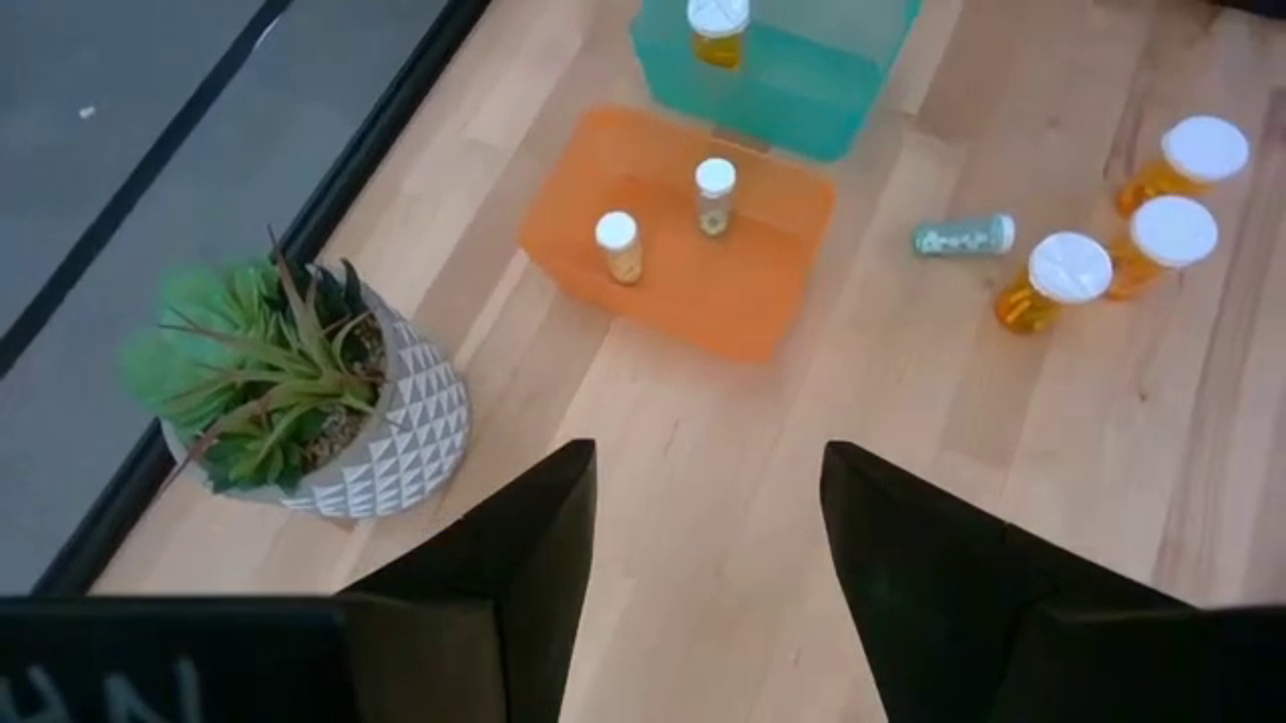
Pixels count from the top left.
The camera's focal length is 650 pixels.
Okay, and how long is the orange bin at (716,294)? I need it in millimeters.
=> 197 mm or so.
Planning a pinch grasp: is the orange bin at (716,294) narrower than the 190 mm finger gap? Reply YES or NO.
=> YES
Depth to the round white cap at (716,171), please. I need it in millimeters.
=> Roughly 434 mm from the viewpoint.
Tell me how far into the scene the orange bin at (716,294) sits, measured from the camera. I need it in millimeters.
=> Around 475 mm.
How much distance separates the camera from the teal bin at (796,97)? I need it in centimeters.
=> I'd say 45.0 cm.
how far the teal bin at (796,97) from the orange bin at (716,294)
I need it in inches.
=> Around 5.8 in, point to point.
